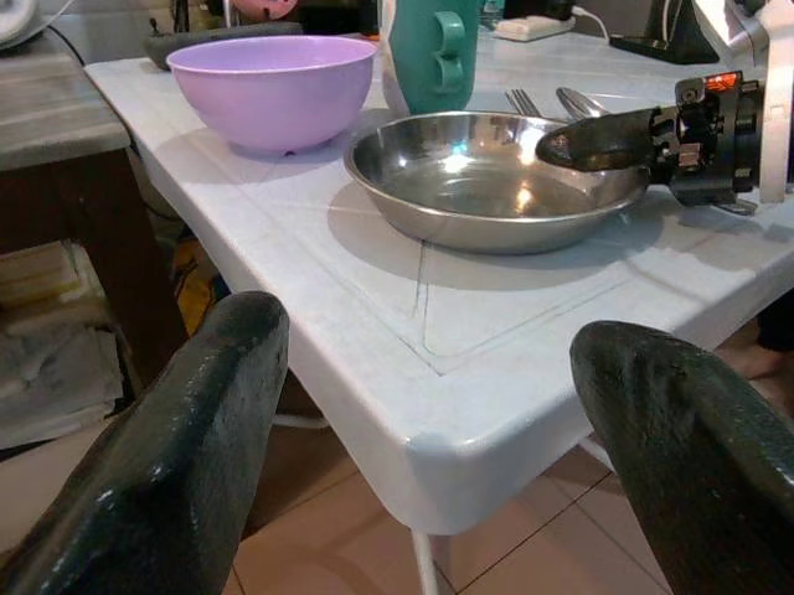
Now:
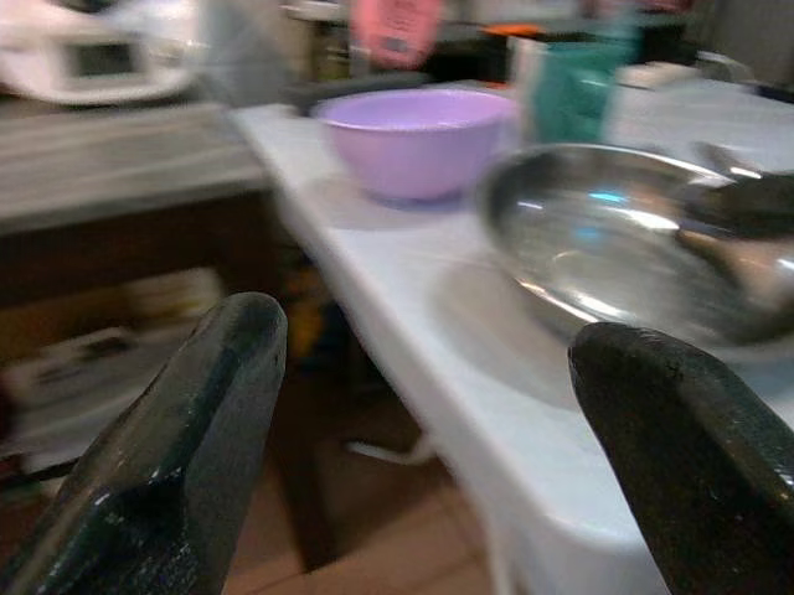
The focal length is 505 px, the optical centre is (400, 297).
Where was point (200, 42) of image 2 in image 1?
out of view
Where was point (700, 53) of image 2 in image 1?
[575, 9]
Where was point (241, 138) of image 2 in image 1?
[95, 93]
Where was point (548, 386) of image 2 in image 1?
[409, 315]
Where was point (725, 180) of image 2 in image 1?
[572, 114]
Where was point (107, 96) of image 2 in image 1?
out of view
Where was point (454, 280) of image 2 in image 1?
[323, 225]
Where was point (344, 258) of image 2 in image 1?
[210, 212]
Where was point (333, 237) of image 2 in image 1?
[198, 192]
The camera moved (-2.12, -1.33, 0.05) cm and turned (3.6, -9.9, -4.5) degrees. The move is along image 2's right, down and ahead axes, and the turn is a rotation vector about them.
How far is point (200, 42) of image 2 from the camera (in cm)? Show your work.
Same point in image 1: out of view, so can't triangulate
Depth by eye ≈ 75.0 cm
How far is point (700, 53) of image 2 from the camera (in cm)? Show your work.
Same point in image 1: (575, 9)
Lens distortion: small
Corrected for the turn = (575, 9) rotated by (-3.6, 9.9, 4.5) degrees = (695, 47)
Disparity in y = 47 − 53 = -6 px, too small to triangulate
Depth by eye ≈ 85.4 cm
